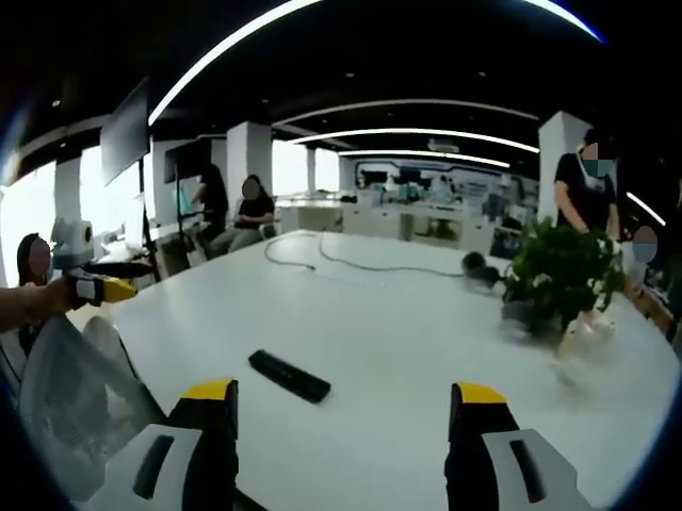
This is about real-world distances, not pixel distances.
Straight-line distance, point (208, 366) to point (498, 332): 60 cm.
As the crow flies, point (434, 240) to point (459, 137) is 276 cm.
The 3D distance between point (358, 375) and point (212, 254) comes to 206 cm.
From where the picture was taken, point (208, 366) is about 33 cm away.
